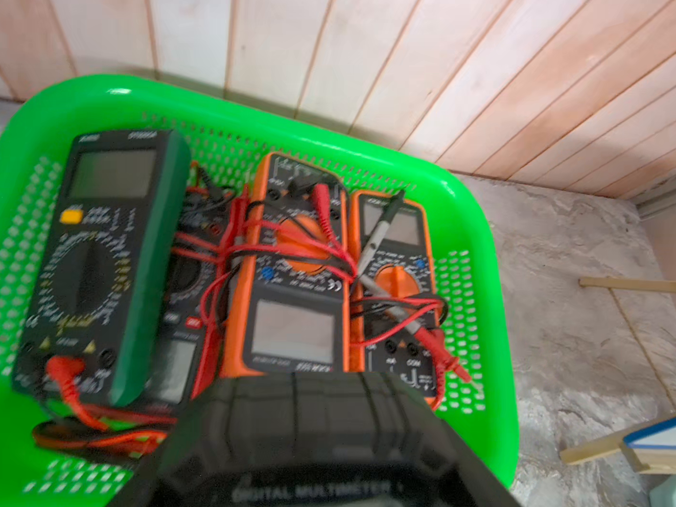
The dark green multimeter at (98, 294): how wide?
A) 4.5 inches B) 3.0 inches C) 2.1 inches D) 1.4 inches
B
Next: overall length of the dark green multimeter at (98, 294).
A) 3.8 inches B) 2.5 inches C) 6.0 inches D) 9.2 inches
C
If I'm looking through this camera, how far away is the orange-cased multimeter at (286, 334)?
A) 8.1 inches B) 2.3 inches C) 5.4 inches D) 3.5 inches
A
